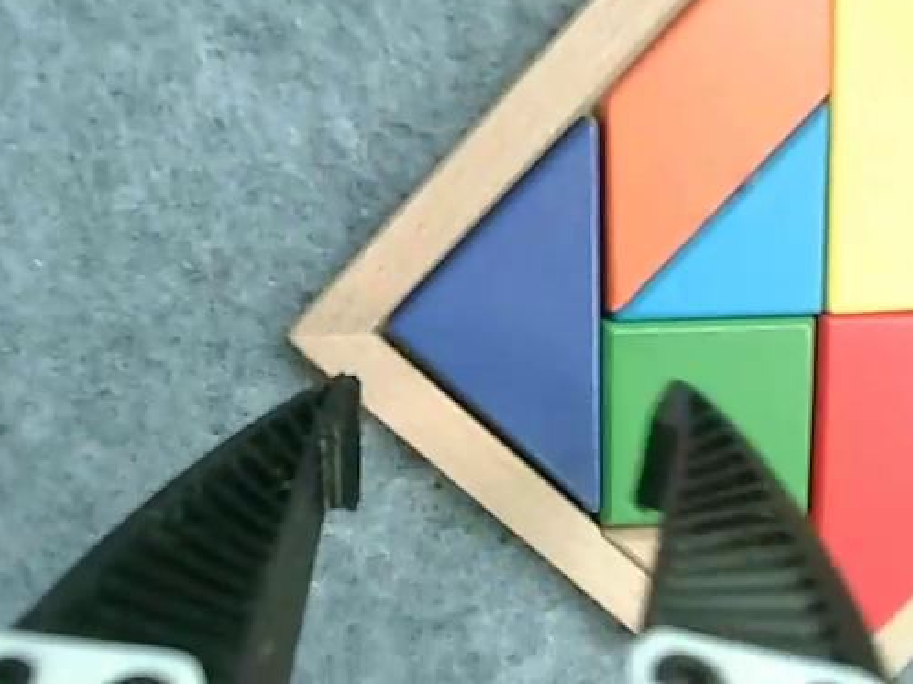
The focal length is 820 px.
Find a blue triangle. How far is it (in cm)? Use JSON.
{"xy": [754, 263], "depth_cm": 13.4}
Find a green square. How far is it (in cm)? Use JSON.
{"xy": [750, 367], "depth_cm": 13.6}
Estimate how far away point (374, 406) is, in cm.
13.7
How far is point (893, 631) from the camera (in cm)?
14.5
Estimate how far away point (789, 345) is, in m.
0.136
